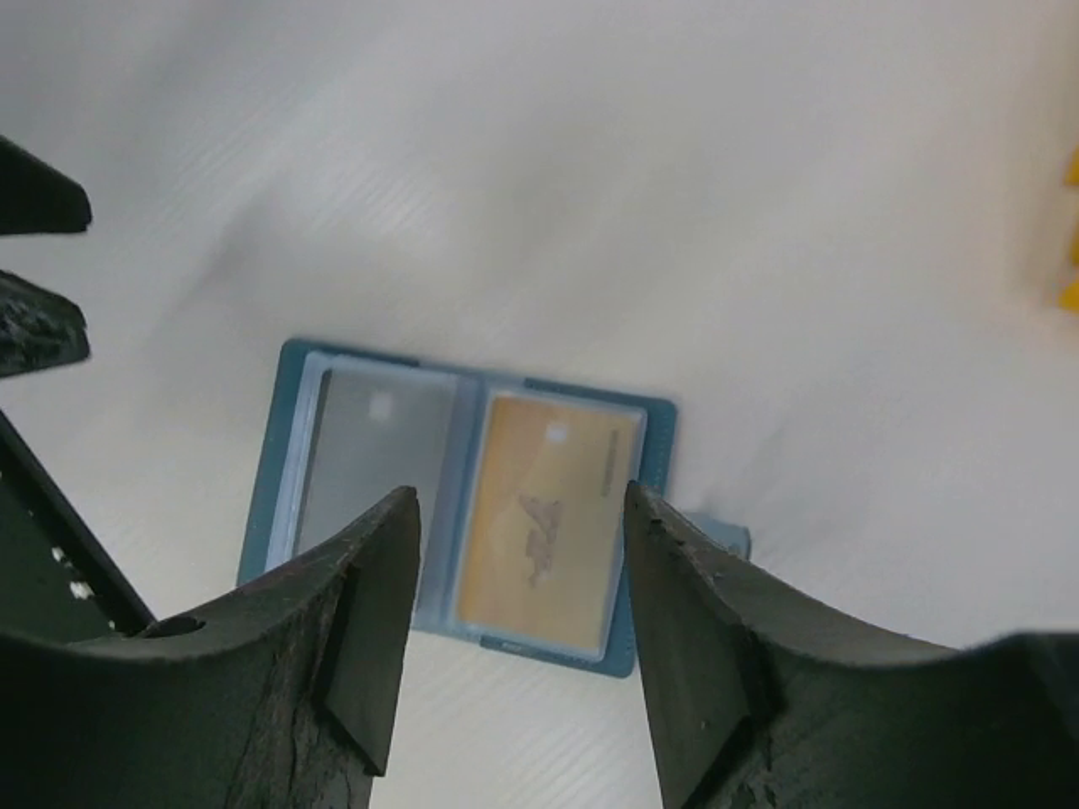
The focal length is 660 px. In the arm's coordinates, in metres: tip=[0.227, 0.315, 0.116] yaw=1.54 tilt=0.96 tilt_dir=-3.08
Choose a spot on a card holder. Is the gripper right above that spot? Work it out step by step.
Card holder: at (518, 464)
Going straight down, the gripper lands at: (558, 487)
Error right in the picture: about -0.015 m
Error up in the picture: about 0.009 m
Picture right, in the arm's axes = (cos(yaw), sin(yaw)) = (cos(1.54), sin(1.54)) = (0.031, 1.000)
Picture up, in the arm's axes = (-sin(yaw), cos(yaw)) = (-1.000, 0.031)
Move = error right * picture right + error up * picture up = -0.015 * (0.031, 1.000) + 0.009 * (-1.000, 0.031) = (-0.009, -0.015) m
New position = tip + move = (0.227, 0.315) + (-0.009, -0.015) = (0.218, 0.300) m
Distance to move = sqrt((-0.009)^2 + (-0.015)^2) = 0.017 m
Lined up (within 0.02 m)? 0.017 < 0.02, so yes
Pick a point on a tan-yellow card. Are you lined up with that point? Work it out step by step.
Tan-yellow card: at (542, 560)
Going straight down, the gripper lands at: (558, 487)
Error right in the picture: about -0.006 m
Error up in the picture: about -0.027 m
Picture right, in the arm's axes = (cos(yaw), sin(yaw)) = (cos(1.54), sin(1.54)) = (0.031, 1.000)
Picture up, in the arm's axes = (-sin(yaw), cos(yaw)) = (-1.000, 0.031)
Move = error right * picture right + error up * picture up = -0.006 * (0.031, 1.000) + (-0.027) * (-1.000, 0.031) = (0.027, -0.007) m
New position = tip + move = (0.227, 0.315) + (0.027, -0.007) = (0.254, 0.308) m
Distance to move = sqrt(0.027^2 + (-0.007)^2) = 0.028 m
Lined up (within 0.02 m)? 0.028 >= 0.02, so no
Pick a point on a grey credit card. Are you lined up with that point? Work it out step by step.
Grey credit card: at (380, 433)
Going straight down, the gripper lands at: (558, 487)
Error right in the picture: about -0.069 m
Error up in the picture: about 0.020 m
Picture right, in the arm's axes = (cos(yaw), sin(yaw)) = (cos(1.54), sin(1.54)) = (0.031, 1.000)
Picture up, in the arm's axes = (-sin(yaw), cos(yaw)) = (-1.000, 0.031)
Move = error right * picture right + error up * picture up = -0.069 * (0.031, 1.000) + 0.020 * (-1.000, 0.031) = (-0.022, -0.068) m
New position = tip + move = (0.227, 0.315) + (-0.022, -0.068) = (0.205, 0.247) m
Distance to move = sqrt((-0.022)^2 + (-0.068)^2) = 0.071 m
Lined up (within 0.02 m)? 0.071 >= 0.02, so no
